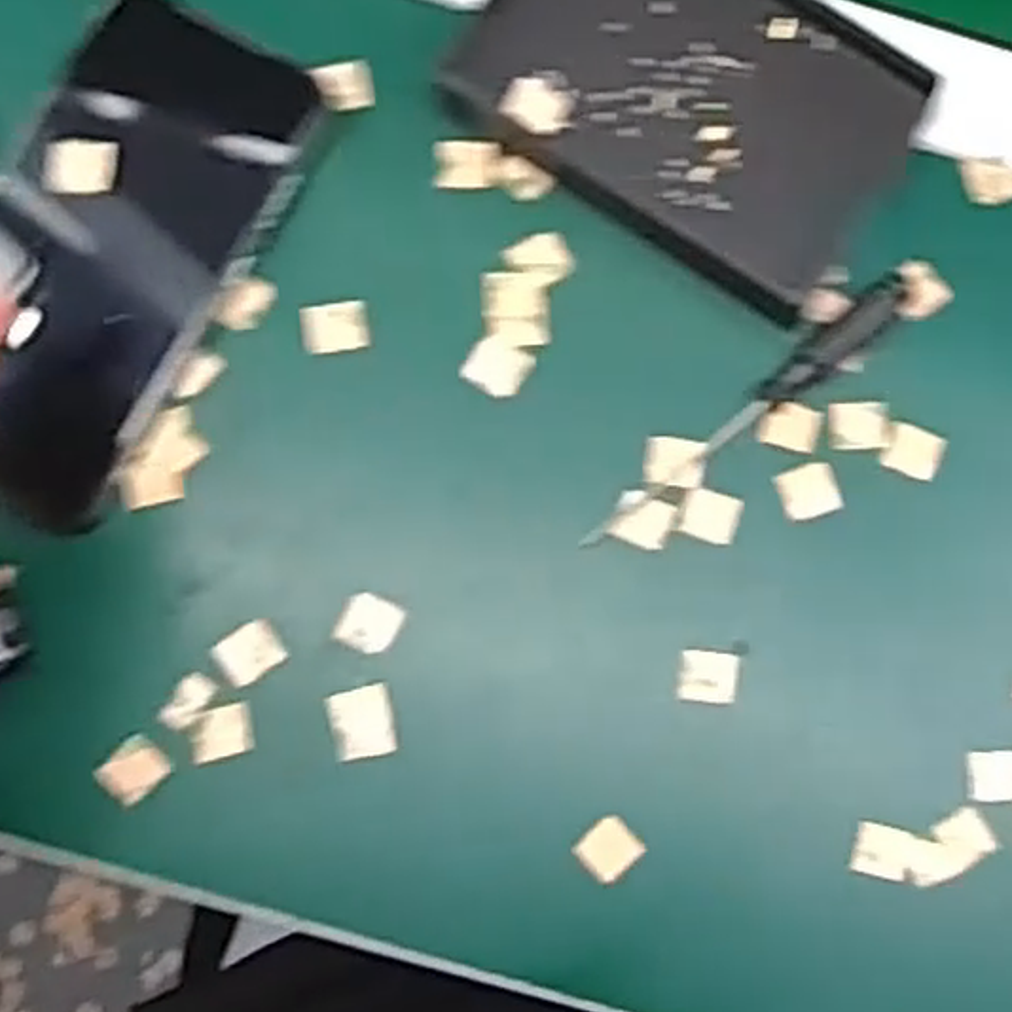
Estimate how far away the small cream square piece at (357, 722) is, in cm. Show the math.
Edge pixels: (355, 687), (372, 759)
Actual span parallel to the image plane ≈ 2.3 cm
Span in pixels = √((372 - 355)² + (759 - 687)²) = 74 px
Focal length ≈ 1300 px
Distance = focal length · actual span / span in pixels = 1300 · 2.3 / 74 = 40.4 cm
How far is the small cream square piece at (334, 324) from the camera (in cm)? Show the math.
Edge pixels: (300, 333), (368, 323)
Actual span parallel to the image plane ≈ 2.2 cm
Span in pixels = √((368 - 300)² + (333 - 323)²) = 69 px
Distance = focal length · actual span / span in pixels = 1300 · 2.2 / 69 = 41.4 cm
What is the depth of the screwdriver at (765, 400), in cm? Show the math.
Edge pixels: (588, 541), (912, 281)
Actual span parallel to the image plane ≈ 13.2 cm
Span in pixels = √((912 - 588)² + (541 - 281)²) = 415 px
Distance = focal length · actual span / span in pixels = 1300 · 13.2 / 415 = 41.3 cm
